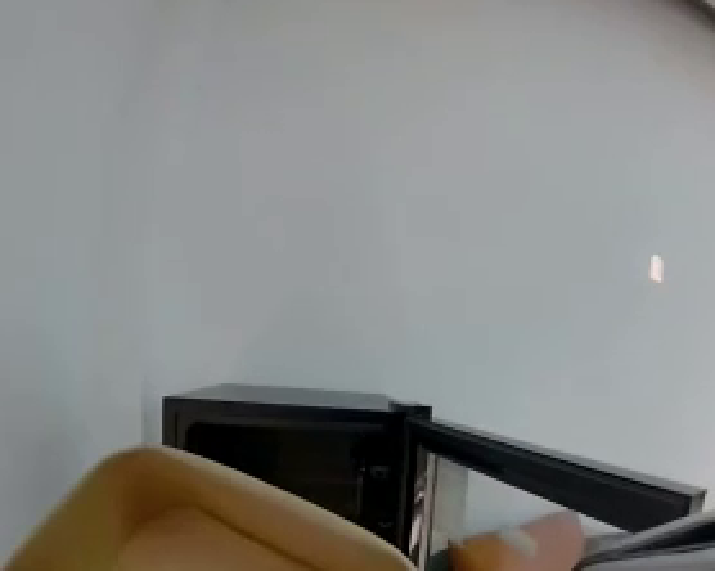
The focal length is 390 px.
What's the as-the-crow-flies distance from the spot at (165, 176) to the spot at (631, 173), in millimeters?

1295 mm

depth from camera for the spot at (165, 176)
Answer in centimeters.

94.3 cm

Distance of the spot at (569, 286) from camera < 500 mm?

No

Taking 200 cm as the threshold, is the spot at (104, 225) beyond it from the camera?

No

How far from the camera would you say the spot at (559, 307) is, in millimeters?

962 mm

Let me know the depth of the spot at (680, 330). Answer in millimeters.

980 mm

